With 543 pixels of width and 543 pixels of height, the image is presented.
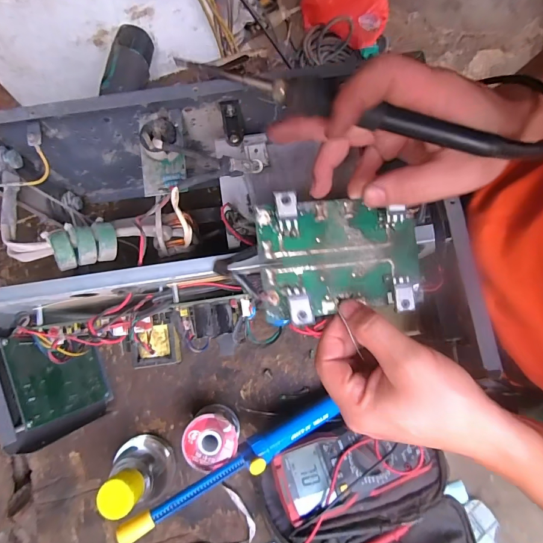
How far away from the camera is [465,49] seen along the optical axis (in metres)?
1.428

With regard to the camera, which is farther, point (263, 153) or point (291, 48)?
point (291, 48)

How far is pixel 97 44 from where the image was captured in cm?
54.9

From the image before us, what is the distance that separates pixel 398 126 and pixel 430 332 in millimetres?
233

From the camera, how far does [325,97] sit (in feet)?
0.704

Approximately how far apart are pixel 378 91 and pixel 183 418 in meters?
0.441

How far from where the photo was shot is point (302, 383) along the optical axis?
0.490 m

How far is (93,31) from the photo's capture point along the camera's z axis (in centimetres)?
52.8

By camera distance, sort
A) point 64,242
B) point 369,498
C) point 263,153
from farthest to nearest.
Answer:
point 369,498, point 263,153, point 64,242

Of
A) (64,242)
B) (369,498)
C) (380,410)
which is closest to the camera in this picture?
(380,410)

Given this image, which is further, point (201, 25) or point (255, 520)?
point (201, 25)

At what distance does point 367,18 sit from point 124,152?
126.3 cm

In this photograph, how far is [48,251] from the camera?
0.330 m

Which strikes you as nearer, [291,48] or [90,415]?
[90,415]

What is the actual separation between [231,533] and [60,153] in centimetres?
50.9

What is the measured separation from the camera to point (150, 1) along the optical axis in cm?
50.3

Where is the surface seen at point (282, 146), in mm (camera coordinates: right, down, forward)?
(11, -132, 382)

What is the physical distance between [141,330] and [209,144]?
241mm

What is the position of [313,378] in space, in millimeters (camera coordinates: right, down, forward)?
(57, 148, 494)

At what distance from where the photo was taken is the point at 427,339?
37.2 cm

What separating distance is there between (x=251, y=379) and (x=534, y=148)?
0.396 metres

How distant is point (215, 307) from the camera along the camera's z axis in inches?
12.44

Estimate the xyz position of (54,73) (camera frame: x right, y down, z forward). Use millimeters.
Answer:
(-355, -322, 578)
